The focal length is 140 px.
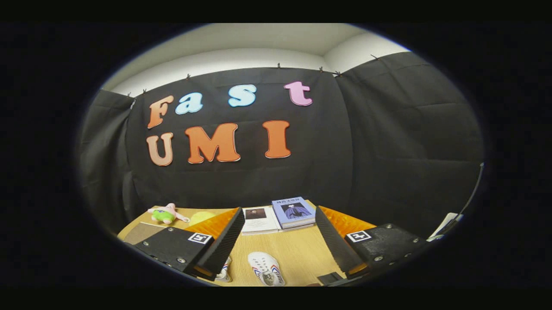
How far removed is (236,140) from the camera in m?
0.869

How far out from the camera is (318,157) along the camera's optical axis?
38.15 inches

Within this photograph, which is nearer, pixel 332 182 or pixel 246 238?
pixel 246 238

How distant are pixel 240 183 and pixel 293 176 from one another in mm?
357

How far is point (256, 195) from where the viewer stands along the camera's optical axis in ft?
2.980

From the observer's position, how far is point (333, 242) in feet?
0.292

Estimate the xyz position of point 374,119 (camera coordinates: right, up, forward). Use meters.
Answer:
(0.662, 0.327, 0.787)

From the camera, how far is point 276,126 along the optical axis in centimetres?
91.0

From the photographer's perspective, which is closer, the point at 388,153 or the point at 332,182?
the point at 388,153

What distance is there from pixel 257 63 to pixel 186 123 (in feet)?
3.089

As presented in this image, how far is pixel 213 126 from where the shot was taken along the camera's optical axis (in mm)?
839

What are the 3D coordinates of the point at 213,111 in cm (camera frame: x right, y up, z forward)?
(-45.6, 38.6, 83.3)

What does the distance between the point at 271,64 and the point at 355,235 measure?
5.065 feet

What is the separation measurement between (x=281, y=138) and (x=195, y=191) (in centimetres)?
73.2

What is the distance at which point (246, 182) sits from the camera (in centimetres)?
89.4

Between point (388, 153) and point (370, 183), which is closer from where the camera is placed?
point (388, 153)

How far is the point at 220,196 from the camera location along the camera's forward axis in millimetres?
866
